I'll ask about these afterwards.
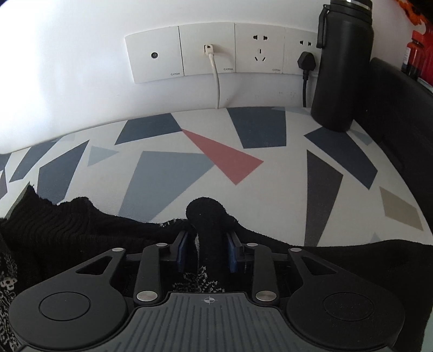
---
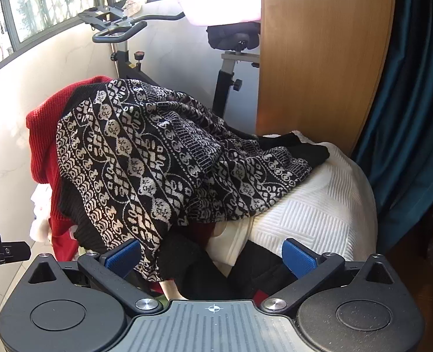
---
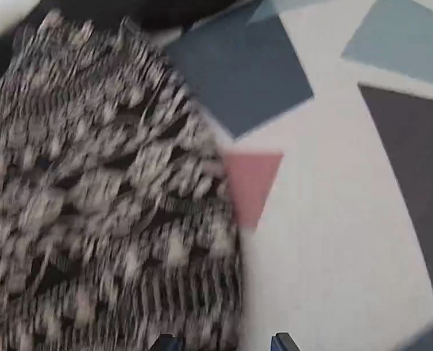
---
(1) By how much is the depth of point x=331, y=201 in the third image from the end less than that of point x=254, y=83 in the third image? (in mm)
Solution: 97
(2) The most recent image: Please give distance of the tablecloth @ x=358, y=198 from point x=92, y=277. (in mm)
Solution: 149
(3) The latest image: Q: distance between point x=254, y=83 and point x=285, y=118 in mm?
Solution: 46
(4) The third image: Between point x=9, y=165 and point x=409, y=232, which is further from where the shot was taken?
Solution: point x=9, y=165
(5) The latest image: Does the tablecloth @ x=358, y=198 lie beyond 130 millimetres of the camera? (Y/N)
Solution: Y
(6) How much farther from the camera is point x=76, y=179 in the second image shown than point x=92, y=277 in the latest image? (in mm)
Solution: 99
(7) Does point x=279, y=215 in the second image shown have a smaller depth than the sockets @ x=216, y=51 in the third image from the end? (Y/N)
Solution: N
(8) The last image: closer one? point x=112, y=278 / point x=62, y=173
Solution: point x=112, y=278
